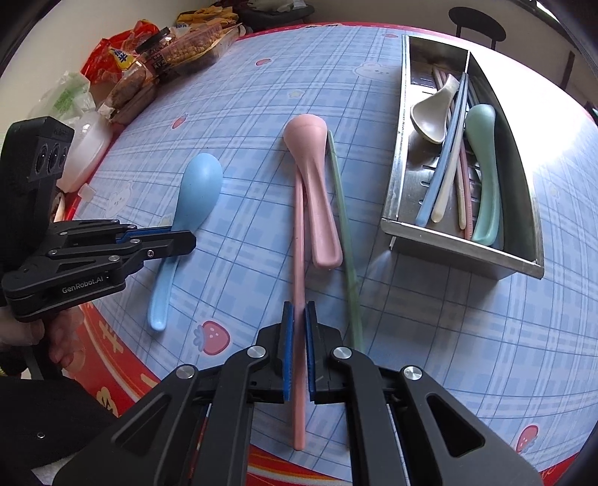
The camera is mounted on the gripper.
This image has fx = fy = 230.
Range to the beige spoon at (431, 119)?
Answer:
14.0cm
How long would a straight line from the green spoon at (484, 168) to the pink spoon at (312, 194) be?
Answer:
13.1cm
Range to the green spoon at (484, 168)?
Answer:
11.7cm
How far away does the pink chopstick at (299, 261) sit from the point where this was shot?
Answer:
13.9cm
What's the depth to the spot at (467, 391)?
Answer:
8.8cm
In this picture, how far from the camera is the green chopstick at (342, 224)?
Answer:
14.1cm
Give me the range from the camera to the metal tray at (464, 246).
Answer:
8.3cm
From the camera, how far is the pink spoon at (312, 194)?
Answer:
15.0cm
